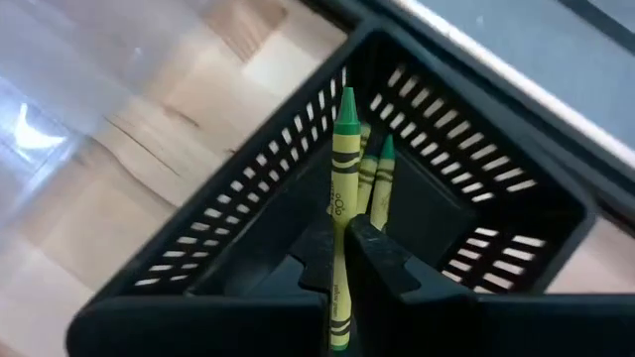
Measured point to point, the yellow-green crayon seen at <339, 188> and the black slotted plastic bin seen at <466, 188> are 8.9 centimeters apart.
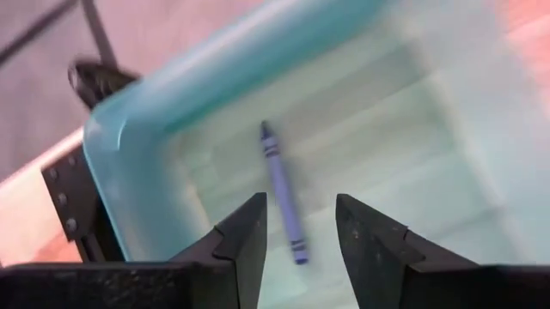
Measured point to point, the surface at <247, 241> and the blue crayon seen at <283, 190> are 10.9 centimeters apart.
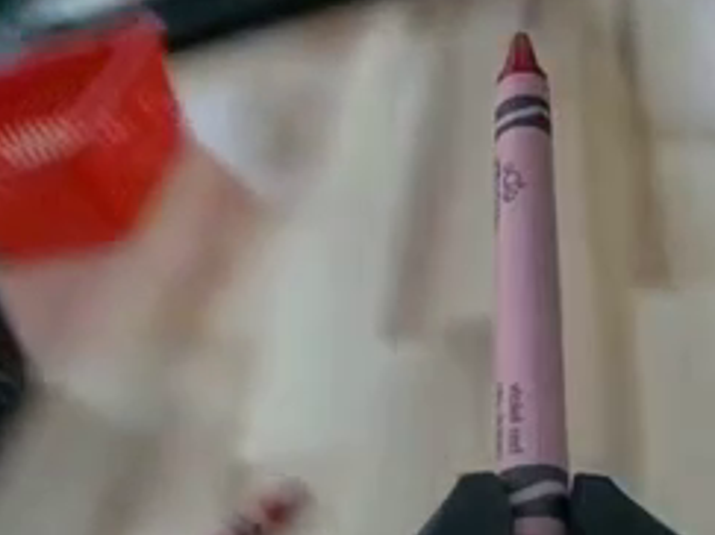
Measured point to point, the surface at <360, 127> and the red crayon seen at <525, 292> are 32.7 centimeters apart.
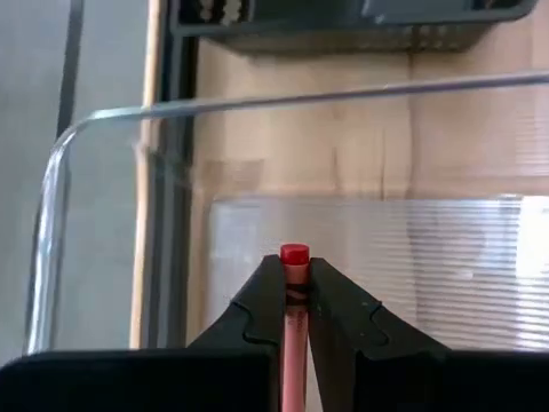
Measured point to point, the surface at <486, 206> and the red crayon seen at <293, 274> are 12.9 centimeters apart.
